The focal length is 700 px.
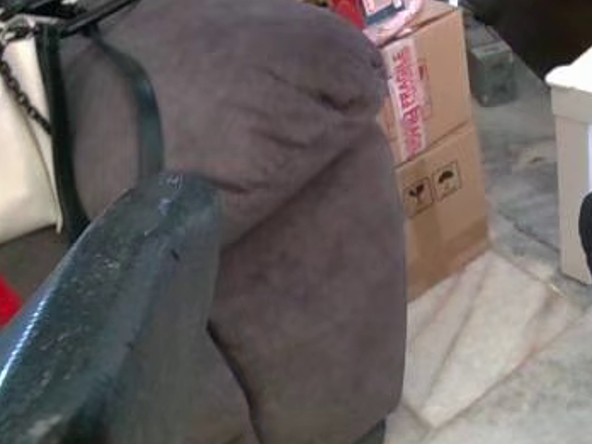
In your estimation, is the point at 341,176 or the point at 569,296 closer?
the point at 341,176

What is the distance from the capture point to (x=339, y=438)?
0.809m

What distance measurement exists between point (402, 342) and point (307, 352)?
135 mm

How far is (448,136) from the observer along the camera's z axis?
96.9cm

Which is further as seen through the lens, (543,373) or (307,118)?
(543,373)

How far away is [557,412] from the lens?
0.877 m

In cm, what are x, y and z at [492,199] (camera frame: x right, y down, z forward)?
(35.2, -3.9, 120.8)

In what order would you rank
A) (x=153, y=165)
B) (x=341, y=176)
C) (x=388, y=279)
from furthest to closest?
(x=388, y=279), (x=341, y=176), (x=153, y=165)

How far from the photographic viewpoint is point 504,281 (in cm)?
106.4

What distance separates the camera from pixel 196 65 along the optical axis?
569 millimetres

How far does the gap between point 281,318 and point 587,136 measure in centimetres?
46.2

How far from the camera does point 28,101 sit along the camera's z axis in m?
0.616

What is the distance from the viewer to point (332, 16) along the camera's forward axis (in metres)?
0.601

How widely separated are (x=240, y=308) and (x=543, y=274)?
596 millimetres

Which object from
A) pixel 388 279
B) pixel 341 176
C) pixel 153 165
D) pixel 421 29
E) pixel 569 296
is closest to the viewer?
pixel 153 165

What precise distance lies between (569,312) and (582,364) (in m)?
0.093

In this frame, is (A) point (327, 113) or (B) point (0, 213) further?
(B) point (0, 213)

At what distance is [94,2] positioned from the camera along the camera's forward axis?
2.499 feet

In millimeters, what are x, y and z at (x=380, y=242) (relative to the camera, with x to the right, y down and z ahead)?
(86, 20, 693)

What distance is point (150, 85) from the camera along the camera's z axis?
57.4 centimetres

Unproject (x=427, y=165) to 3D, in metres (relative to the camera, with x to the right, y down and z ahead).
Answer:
(0.189, -0.080, 0.968)

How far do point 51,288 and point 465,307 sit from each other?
1025mm

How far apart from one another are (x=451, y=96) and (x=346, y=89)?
43.0cm
